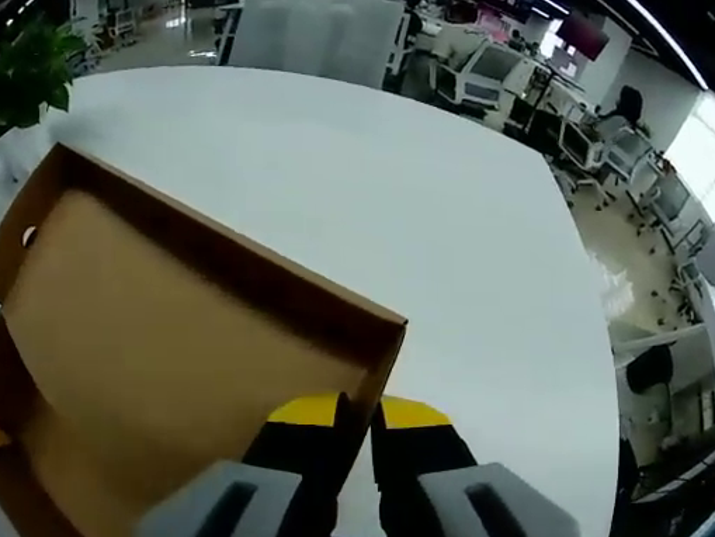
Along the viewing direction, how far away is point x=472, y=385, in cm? About 26.9 centimeters.
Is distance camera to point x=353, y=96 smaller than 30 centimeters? No.
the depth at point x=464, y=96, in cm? About 182.2 centimeters.
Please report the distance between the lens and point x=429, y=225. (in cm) About 38.4 centimeters.
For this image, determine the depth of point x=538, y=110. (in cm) About 239.9 centimeters.
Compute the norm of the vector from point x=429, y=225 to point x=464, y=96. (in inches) About 79.0 inches.
